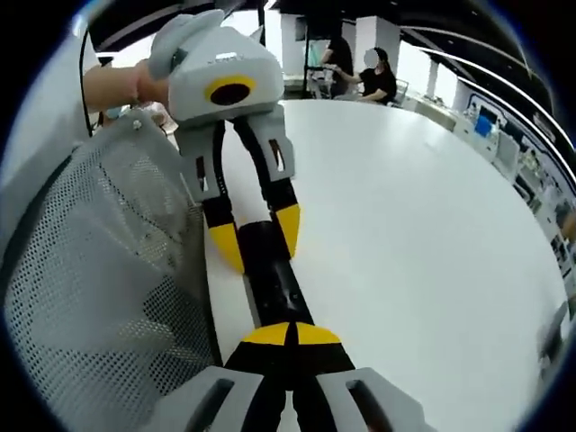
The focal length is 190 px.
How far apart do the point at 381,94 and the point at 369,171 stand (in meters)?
1.764

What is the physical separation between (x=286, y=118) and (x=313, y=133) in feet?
0.435

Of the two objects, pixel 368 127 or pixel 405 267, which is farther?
pixel 368 127

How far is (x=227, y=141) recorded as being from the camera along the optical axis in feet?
1.167

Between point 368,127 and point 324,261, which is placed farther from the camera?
point 368,127

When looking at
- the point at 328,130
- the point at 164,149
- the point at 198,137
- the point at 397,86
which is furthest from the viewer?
the point at 397,86

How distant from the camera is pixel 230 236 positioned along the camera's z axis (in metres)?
0.150

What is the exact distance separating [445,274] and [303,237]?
0.174m

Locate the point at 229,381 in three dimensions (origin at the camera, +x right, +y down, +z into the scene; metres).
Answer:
(-0.020, 0.052, 0.048)

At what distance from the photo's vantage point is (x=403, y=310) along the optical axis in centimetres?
14.1

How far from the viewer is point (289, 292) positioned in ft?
0.481

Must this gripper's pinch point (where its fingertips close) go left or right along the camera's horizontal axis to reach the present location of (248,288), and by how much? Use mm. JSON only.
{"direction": "left", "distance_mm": 46}

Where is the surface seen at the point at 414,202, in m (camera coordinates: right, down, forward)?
(0.186, -0.041, 0.235)

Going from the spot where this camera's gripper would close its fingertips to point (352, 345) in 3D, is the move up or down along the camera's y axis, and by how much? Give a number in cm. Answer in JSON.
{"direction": "down", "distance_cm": 3.6}

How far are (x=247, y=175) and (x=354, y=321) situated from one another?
235mm

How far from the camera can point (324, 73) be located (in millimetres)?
1452

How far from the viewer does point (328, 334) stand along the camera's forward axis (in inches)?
3.41

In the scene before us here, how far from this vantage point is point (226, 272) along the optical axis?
0.554ft

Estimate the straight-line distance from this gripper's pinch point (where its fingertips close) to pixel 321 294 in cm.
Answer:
3.3

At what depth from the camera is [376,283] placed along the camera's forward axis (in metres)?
0.160

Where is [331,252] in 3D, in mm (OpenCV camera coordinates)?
(42, 22, 184)

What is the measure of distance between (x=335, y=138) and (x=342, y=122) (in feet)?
0.441

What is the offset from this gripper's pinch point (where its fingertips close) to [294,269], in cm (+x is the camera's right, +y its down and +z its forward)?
(-0.6, -1.9, 4.4)

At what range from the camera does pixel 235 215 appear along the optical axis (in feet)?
0.707

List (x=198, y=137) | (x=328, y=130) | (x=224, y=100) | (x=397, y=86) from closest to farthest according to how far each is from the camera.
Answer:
(x=224, y=100) < (x=198, y=137) < (x=328, y=130) < (x=397, y=86)

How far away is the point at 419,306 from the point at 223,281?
0.620 feet

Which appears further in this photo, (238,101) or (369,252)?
(369,252)
